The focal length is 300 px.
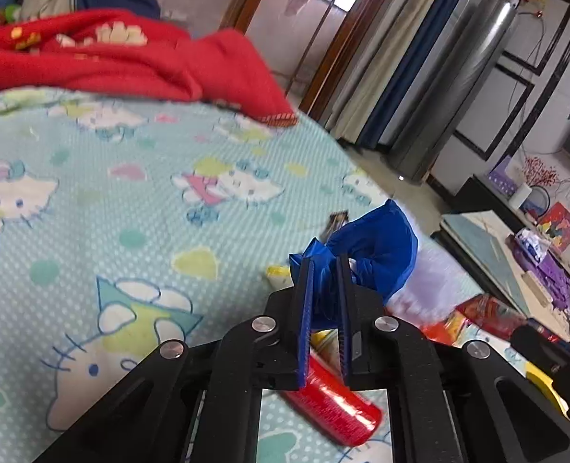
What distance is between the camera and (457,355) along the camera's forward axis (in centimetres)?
6.6

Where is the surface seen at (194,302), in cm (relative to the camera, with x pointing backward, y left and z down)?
(-19.0, 6.2, 4.9)

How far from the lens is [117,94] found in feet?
1.056

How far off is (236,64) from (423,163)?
2245mm

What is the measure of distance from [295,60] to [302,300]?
207.7cm

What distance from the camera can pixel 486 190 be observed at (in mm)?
1654

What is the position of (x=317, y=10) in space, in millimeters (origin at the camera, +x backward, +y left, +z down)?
(-1540, -176, -1441)

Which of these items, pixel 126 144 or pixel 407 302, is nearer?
pixel 407 302

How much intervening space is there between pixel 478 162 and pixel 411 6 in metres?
1.397

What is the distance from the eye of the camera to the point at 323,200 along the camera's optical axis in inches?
14.17

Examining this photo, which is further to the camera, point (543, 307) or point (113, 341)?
point (543, 307)

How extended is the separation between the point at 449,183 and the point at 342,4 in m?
1.754

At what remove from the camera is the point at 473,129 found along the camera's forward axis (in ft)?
6.636

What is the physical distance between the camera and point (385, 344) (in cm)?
7.3

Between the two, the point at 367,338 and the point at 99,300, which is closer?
the point at 367,338

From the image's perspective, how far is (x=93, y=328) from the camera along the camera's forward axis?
0.463 ft

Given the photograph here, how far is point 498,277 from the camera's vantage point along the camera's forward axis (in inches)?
28.97

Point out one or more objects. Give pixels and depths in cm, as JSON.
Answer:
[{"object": "bed", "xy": [81, 180], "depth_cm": 21.4}, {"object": "blue plastic bag", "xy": [376, 257], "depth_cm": 12.7}]
